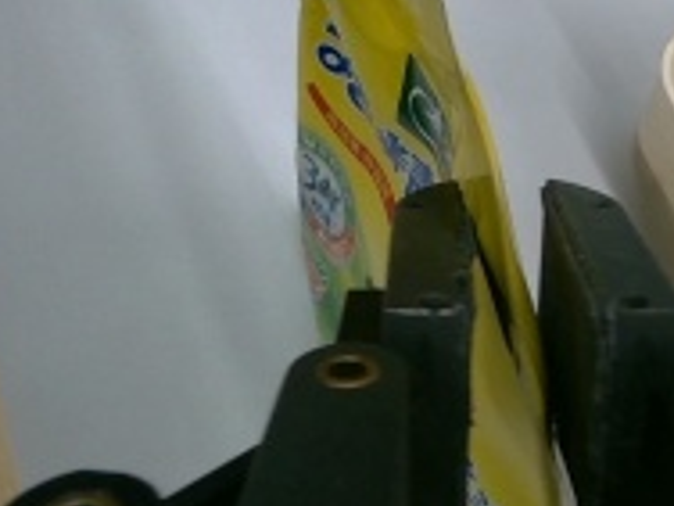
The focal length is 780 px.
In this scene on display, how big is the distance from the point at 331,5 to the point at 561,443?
7.0 centimetres

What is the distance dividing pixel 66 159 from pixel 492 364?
0.242 meters

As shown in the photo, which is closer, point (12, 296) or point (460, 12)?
point (12, 296)

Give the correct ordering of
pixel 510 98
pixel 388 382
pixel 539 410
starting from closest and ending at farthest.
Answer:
pixel 388 382 → pixel 539 410 → pixel 510 98

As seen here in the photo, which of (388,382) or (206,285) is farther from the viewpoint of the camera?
(206,285)

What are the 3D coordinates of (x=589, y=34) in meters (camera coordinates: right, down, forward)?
(0.107, -0.092, 0.314)

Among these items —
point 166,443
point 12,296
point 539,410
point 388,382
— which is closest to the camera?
point 388,382

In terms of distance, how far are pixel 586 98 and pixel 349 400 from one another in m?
0.266

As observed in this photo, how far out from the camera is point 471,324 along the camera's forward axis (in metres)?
0.077

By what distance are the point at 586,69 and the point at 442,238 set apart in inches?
9.72

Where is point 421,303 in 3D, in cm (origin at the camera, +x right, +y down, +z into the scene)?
(0.9, 0.5, 7.7)

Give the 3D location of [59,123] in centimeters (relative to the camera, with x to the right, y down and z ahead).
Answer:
(-10.3, -4.9, 30.5)

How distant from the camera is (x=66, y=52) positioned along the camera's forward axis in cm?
31.6

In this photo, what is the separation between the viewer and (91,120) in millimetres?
305

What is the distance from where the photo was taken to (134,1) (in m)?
0.324

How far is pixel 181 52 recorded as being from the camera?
1.031 ft

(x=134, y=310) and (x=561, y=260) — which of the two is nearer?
(x=561, y=260)

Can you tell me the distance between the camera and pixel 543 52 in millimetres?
311

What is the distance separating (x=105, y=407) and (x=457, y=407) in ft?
0.698

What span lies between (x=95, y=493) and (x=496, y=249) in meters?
0.052

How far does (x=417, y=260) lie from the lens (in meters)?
0.085

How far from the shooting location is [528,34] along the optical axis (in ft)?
1.031

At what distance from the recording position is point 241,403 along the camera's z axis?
26.6cm
